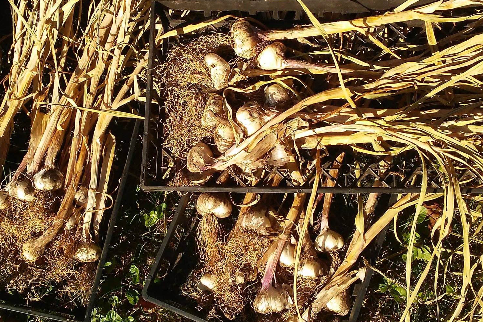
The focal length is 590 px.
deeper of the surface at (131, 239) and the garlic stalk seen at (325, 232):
the surface at (131, 239)
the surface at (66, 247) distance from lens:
85.3 centimeters
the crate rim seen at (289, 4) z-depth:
77.5 centimeters
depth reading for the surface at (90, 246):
85.8 centimeters
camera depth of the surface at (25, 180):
83.9 centimeters
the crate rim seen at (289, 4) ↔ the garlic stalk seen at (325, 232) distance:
32.1 centimeters
